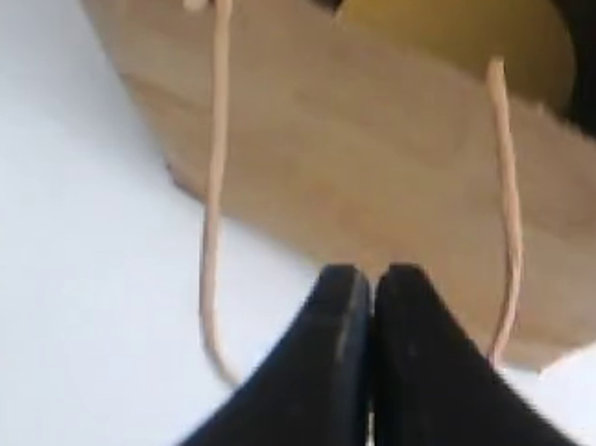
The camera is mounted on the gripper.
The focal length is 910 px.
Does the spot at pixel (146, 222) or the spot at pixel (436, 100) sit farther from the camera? spot at pixel (146, 222)
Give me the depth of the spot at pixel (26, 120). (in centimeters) 50.7
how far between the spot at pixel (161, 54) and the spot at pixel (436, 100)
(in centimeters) 10.3
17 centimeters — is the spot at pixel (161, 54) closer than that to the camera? Nope
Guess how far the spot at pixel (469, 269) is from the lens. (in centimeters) 34.0
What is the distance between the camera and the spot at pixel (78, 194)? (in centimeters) 49.2
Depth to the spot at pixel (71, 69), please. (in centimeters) 51.6
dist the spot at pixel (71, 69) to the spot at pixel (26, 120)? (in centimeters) 3.8
